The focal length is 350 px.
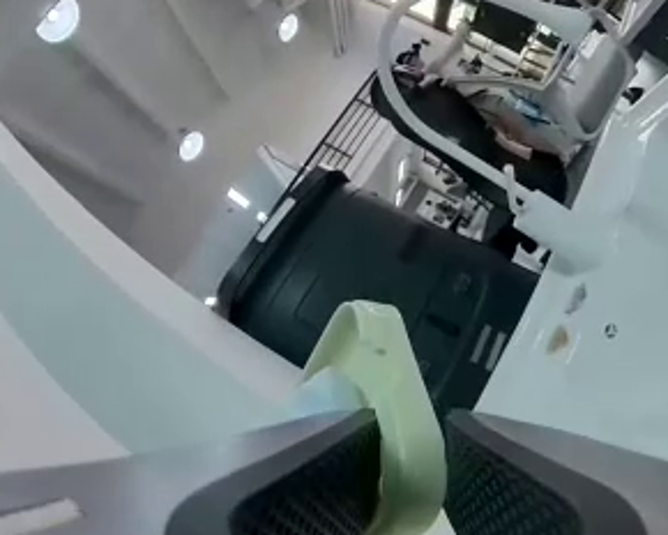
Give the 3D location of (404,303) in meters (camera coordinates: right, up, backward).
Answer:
(0.159, -0.084, -0.791)

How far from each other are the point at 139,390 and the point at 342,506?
1.691 feet

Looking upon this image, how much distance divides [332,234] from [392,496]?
0.778 meters

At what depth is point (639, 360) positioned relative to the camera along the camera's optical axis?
0.283 metres

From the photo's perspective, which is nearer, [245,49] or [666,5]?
[666,5]

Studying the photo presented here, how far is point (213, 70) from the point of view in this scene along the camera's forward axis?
17.898ft

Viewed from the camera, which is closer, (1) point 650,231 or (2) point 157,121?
(1) point 650,231

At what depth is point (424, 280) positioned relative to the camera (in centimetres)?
80.8

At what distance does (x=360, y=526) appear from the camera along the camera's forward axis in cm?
10.1

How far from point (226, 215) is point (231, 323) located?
17.783 feet

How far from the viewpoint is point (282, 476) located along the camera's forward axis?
2.84 inches

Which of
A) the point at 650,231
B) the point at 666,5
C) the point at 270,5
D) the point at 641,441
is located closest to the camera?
the point at 641,441

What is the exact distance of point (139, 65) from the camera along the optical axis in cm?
437.5

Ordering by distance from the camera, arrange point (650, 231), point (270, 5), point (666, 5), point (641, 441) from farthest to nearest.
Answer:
point (270, 5) → point (666, 5) → point (650, 231) → point (641, 441)

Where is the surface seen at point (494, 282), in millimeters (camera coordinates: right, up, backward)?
(393, -41, -801)

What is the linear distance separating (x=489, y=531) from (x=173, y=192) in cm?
647.0

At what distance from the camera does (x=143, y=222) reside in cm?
565.5

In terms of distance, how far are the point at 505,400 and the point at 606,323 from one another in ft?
0.498

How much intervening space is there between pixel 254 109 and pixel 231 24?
152.2 centimetres

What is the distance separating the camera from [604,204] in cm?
36.4

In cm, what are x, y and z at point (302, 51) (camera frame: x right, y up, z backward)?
(-74.5, 411.2, -614.4)

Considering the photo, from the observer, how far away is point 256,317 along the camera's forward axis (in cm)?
81.6

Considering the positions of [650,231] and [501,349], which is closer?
[650,231]
